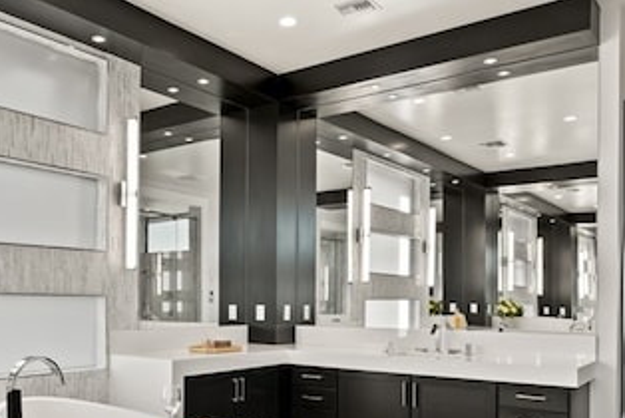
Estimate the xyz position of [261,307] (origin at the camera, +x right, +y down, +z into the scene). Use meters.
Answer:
(-0.42, 0.81, 5.50)

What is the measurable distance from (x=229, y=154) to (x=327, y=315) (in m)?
1.55

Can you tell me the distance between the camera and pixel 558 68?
15.9 ft

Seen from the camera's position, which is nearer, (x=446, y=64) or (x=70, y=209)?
(x=70, y=209)

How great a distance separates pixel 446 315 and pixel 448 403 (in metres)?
1.01

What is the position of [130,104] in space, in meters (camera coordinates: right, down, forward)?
(-1.24, -0.70, 4.54)

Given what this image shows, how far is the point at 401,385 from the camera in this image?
4.56m

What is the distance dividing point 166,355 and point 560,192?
9.56 ft

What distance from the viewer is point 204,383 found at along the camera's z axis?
4.28m

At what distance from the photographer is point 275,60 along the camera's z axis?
17.7 feet

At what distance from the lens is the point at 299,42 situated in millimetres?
5057

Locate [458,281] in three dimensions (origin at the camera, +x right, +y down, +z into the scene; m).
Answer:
(1.08, 0.56, 5.33)

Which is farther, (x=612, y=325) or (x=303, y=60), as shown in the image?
(x=303, y=60)

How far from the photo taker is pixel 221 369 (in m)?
4.43

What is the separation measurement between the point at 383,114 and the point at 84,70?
2368 mm

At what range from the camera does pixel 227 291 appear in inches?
218

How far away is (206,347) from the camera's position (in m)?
4.84

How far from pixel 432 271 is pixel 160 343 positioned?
7.10 feet

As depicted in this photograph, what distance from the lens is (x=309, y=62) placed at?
5490mm

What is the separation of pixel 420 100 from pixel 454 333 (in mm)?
1758

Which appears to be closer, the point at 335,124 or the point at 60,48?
the point at 60,48
